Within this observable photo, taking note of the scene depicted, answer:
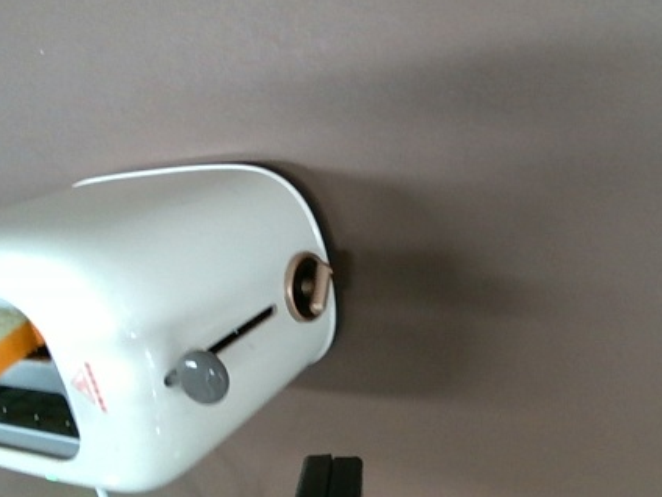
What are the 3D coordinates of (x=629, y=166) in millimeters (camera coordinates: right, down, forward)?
(141, -39, 275)

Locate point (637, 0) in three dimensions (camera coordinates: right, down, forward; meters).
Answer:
(0.133, -0.107, 0.254)

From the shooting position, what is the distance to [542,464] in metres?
0.350

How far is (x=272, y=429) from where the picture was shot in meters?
0.457

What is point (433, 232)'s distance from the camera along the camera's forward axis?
337mm

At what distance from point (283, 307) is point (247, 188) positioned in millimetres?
69

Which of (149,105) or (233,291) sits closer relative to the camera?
(233,291)

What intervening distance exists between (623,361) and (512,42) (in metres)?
0.174

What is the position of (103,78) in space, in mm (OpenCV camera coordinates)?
(-153, -114, 421)

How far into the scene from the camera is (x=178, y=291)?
0.268 m

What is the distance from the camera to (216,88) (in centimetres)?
37.8

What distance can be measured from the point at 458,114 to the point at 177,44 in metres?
0.184

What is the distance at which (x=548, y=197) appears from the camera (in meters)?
0.299

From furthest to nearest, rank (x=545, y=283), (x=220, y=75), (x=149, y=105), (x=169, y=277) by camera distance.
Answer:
1. (x=149, y=105)
2. (x=220, y=75)
3. (x=545, y=283)
4. (x=169, y=277)

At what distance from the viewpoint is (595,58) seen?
0.269 m

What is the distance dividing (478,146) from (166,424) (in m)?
0.201

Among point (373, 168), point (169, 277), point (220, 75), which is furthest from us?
point (220, 75)

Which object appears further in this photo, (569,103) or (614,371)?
(614,371)

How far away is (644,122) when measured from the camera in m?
0.267

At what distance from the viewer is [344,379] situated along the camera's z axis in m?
0.404

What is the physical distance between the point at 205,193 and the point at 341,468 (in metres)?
0.212

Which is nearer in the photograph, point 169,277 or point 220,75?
point 169,277

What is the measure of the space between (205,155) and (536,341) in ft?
0.777
